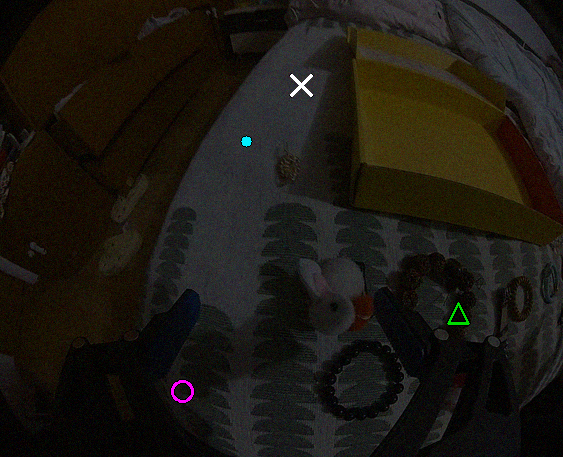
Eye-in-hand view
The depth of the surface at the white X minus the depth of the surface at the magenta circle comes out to 0.157 metres.
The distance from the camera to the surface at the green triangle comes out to 0.142 metres.
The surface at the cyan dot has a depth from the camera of 0.241 metres.
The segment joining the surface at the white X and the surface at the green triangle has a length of 0.357 metres.
